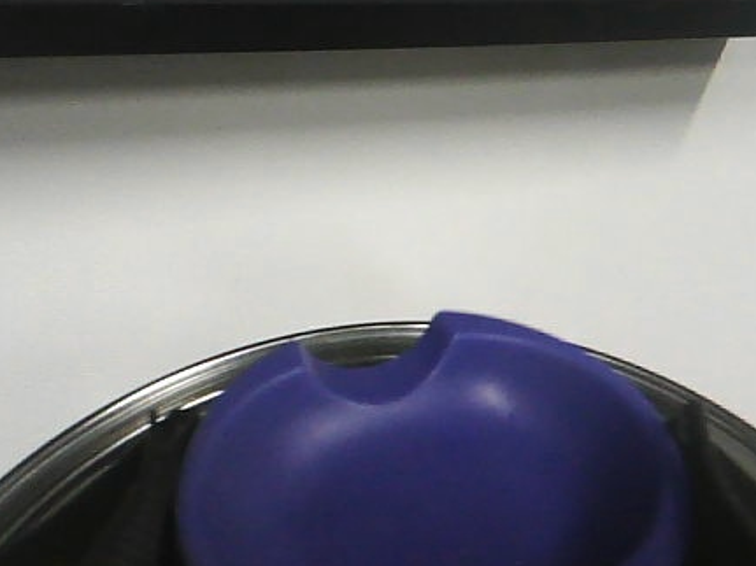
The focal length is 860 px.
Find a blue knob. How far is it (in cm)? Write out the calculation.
Location: (456, 510)
Edges: (179, 499), (684, 499)
Size in the image = 684 - 179 = 505 px
Real size ~ 5.1 cm
Depth = focal length * real size / size in the image = 860 * 5.1 / 505 = 8.7 cm
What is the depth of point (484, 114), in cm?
43.0
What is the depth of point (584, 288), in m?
0.49
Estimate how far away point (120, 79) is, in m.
0.35
